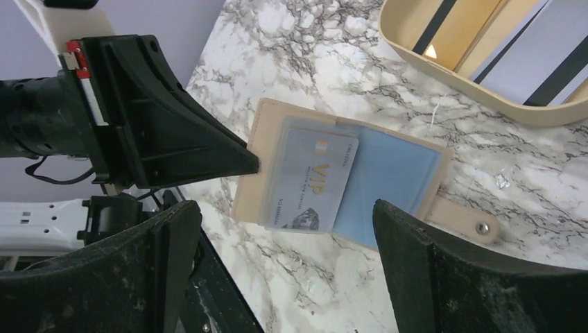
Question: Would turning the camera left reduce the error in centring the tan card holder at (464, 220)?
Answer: no

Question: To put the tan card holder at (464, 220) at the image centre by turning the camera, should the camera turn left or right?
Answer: right

